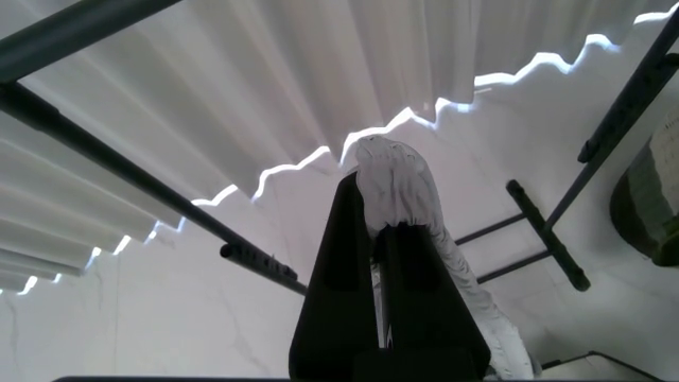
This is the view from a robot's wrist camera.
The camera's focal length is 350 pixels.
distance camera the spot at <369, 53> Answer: 113 centimeters
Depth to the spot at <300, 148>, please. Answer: 145 centimeters
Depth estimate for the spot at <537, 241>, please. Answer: 113 centimeters
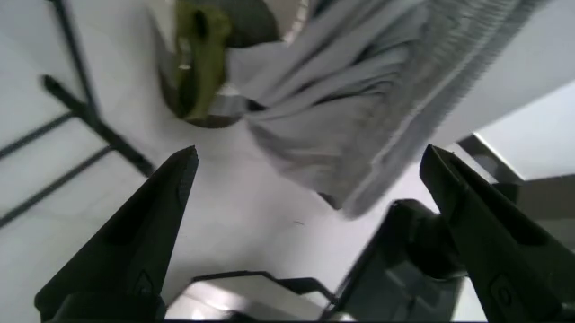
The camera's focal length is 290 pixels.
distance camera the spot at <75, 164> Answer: 77 centimeters
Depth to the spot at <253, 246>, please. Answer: 87 centimeters
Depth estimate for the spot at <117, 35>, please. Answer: 97 centimeters
